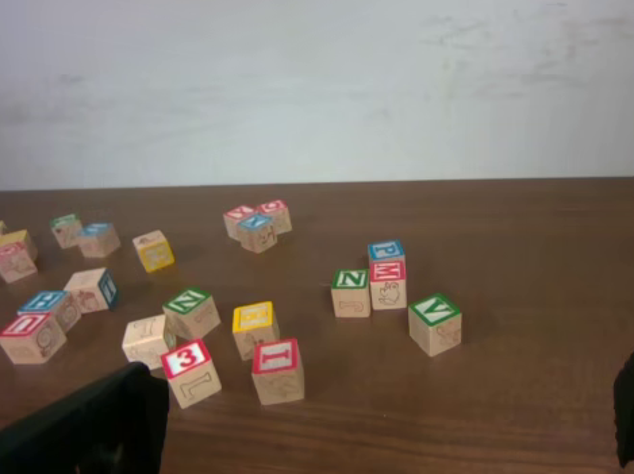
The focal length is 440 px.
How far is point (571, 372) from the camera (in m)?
0.31
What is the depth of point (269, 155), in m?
0.64
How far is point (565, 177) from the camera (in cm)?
59.3
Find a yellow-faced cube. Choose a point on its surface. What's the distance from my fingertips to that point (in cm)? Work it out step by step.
Where the fingertips would meet: at (368, 390), depth ≈ 9.5 cm
Yellow-faced cube: at (152, 243), depth ≈ 46.7 cm
Ahead = object depth - fingertip depth = 46.7 - 9.5 = 37.2 cm
Right of the fingertips ≈ -23.2 cm
Down from the fingertips ≈ -2.0 cm
Total distance = √(ahead² + right² + down²) = √(37.2² + (-23.2)² + (-2.0)²) = 43.9 cm
